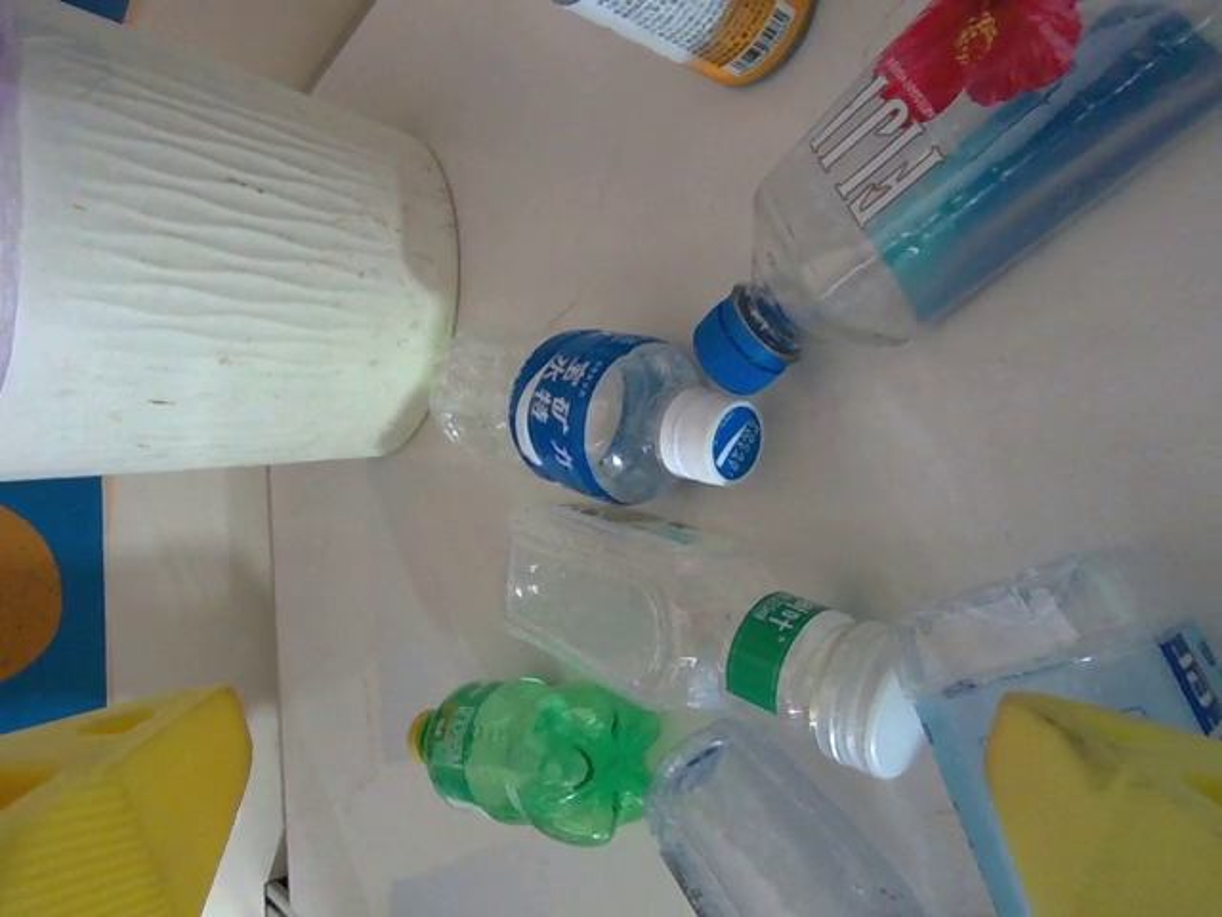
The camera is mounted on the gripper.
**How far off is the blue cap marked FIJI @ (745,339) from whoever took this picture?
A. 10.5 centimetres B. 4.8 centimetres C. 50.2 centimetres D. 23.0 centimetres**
D

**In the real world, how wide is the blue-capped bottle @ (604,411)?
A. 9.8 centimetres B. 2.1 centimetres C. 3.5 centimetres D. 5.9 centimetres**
D

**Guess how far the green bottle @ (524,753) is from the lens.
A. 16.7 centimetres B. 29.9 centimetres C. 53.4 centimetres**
B

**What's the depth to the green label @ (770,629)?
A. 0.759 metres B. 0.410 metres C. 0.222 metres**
C

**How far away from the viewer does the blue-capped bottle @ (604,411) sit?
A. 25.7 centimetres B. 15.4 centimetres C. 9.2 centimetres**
A

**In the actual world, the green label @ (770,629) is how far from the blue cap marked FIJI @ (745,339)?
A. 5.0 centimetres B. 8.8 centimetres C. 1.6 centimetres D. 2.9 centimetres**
B

